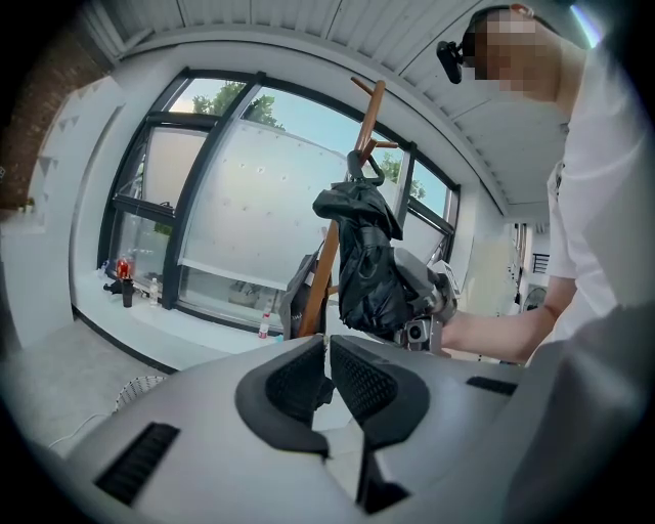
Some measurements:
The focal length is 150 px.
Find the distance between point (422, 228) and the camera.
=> 145.5 centimetres.
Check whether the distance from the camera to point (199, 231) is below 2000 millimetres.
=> Yes.
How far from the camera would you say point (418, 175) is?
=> 142.9 centimetres.
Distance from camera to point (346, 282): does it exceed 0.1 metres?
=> Yes.
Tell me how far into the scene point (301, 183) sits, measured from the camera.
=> 112.9 centimetres.
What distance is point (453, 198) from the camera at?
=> 152.6 centimetres.
